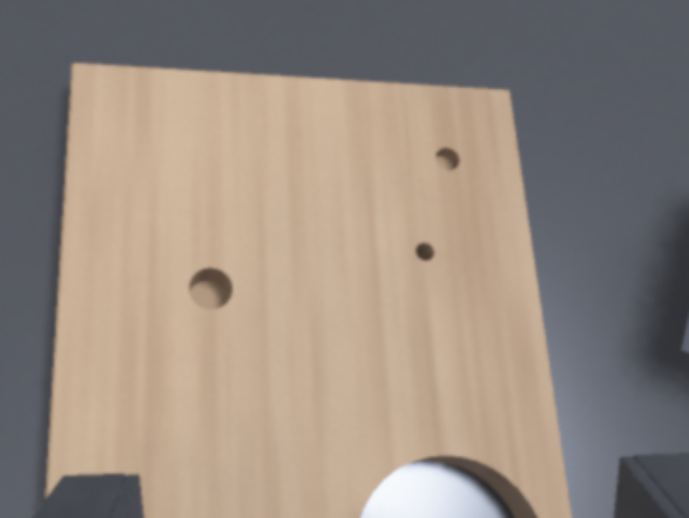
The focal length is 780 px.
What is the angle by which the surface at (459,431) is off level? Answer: 0 deg
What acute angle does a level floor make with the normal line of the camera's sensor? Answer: 65 deg
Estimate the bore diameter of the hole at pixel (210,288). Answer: 1 cm
